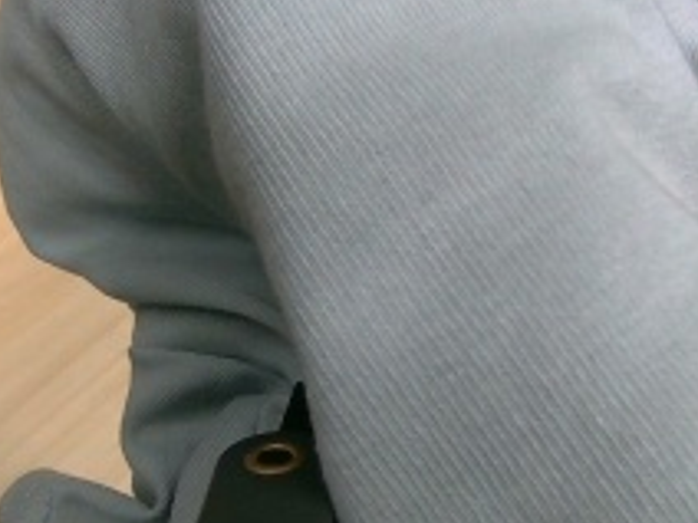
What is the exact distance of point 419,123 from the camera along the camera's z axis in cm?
7.4

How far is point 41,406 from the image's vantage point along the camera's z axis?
309mm

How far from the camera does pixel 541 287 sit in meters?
0.066

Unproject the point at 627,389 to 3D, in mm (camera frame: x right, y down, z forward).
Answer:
(26, 12, 63)

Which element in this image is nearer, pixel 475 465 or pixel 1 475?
pixel 475 465

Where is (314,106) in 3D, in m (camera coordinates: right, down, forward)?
(-0.003, -0.016, 0.076)

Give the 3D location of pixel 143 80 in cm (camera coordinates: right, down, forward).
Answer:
(-2.6, -2.3, 9.6)

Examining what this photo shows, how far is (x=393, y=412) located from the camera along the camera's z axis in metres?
0.068

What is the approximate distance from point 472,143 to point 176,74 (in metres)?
0.039

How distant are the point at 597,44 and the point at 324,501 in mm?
57

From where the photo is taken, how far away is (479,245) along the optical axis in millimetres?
69

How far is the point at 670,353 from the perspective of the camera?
6.4 centimetres

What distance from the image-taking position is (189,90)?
0.090 meters

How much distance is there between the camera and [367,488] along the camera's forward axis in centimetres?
6.8

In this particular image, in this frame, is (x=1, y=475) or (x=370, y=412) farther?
(x=1, y=475)

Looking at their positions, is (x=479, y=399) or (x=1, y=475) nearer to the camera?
(x=479, y=399)

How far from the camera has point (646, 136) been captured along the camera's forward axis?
75 millimetres

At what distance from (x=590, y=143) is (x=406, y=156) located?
0.019 m

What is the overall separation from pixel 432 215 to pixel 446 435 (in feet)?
0.071

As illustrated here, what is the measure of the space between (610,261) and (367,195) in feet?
0.082
